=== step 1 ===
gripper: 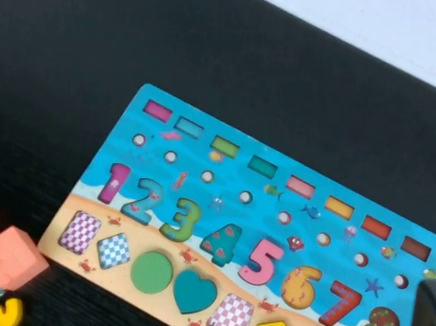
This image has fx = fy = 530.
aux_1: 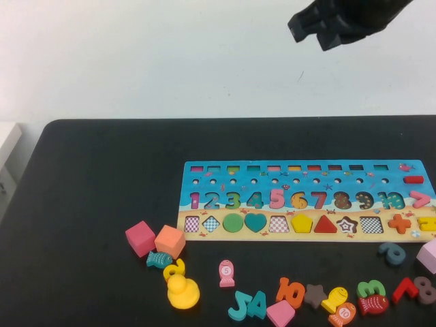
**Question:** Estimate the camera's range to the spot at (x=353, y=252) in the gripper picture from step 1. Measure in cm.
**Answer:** 46.3 cm

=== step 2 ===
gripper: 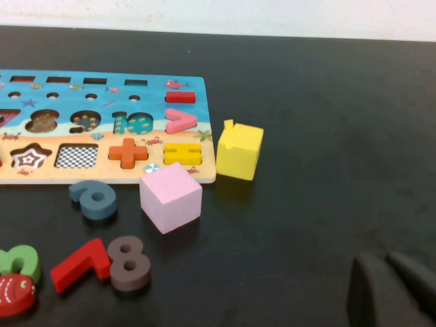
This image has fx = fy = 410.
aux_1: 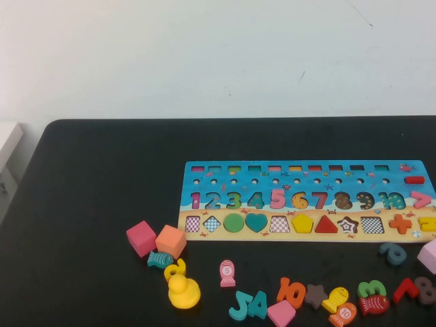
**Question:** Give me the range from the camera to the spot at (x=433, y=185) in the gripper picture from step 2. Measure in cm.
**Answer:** 34.8 cm

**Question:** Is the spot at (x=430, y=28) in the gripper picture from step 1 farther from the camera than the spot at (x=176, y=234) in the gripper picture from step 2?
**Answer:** yes

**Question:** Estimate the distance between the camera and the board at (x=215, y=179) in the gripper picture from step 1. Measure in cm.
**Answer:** 47.9 cm

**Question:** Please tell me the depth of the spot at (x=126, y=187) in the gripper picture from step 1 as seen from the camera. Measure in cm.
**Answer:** 47.3 cm

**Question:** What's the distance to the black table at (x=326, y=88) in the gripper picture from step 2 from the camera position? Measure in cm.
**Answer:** 46.1 cm

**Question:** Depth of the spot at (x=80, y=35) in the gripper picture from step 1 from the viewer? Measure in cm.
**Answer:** 52.0 cm

